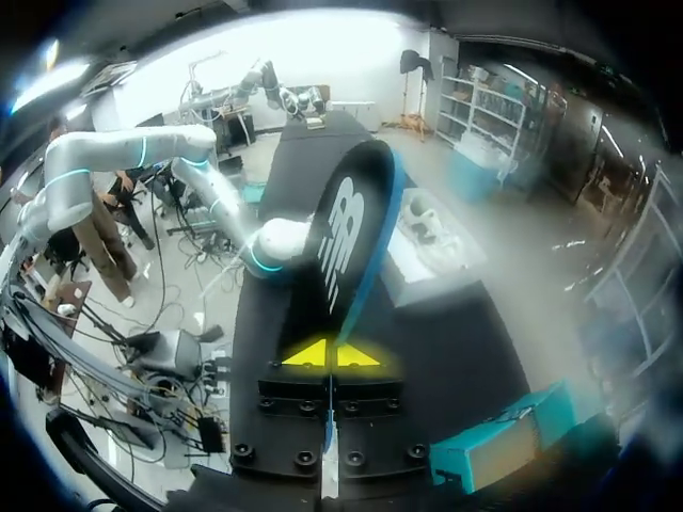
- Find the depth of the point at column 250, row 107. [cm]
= 363.5
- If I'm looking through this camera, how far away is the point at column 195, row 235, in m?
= 1.857
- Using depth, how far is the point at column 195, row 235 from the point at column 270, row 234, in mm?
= 1824
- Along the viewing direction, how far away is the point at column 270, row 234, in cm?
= 47.8
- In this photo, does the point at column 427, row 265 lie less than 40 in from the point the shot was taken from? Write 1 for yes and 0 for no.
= 1
